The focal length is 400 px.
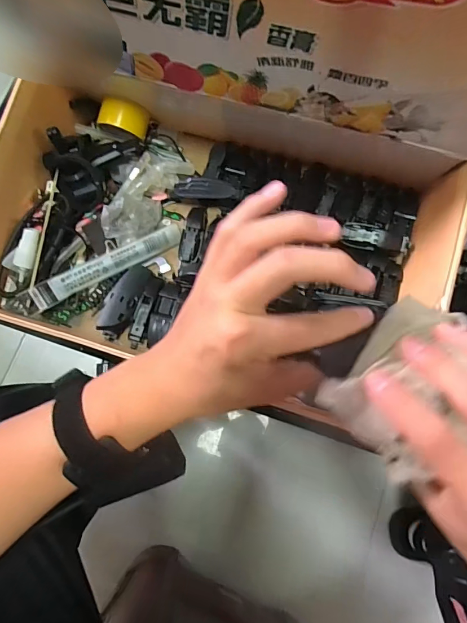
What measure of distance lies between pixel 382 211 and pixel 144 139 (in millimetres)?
278

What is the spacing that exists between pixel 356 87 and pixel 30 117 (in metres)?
0.308

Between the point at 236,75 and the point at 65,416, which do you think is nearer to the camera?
the point at 65,416

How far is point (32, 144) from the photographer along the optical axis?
409 mm

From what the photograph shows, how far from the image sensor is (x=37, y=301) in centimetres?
40.2

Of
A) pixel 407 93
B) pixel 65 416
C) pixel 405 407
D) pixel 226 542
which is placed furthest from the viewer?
pixel 226 542

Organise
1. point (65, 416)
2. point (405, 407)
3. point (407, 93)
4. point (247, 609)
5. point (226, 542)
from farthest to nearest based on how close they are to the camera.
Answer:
point (226, 542) > point (247, 609) > point (407, 93) > point (65, 416) > point (405, 407)

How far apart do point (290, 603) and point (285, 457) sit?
0.801 ft

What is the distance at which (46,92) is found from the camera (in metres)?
0.407

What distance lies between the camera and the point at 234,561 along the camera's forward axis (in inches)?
29.97

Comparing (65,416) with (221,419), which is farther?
(221,419)

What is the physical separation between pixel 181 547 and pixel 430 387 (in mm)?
763

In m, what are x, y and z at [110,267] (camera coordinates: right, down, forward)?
(-0.129, -0.047, 0.424)

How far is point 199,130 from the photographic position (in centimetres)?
47.4

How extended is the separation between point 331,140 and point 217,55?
0.201m

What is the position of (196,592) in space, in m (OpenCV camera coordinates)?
(-0.062, 0.474, 0.679)

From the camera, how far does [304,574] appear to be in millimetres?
732

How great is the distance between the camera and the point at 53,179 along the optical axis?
422 millimetres

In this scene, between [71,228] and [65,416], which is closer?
[65,416]

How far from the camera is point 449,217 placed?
35.2 centimetres

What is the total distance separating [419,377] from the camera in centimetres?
21.3

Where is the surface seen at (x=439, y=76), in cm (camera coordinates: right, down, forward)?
(14.2, -16.2, 27.7)

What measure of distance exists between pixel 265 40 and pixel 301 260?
19.5cm
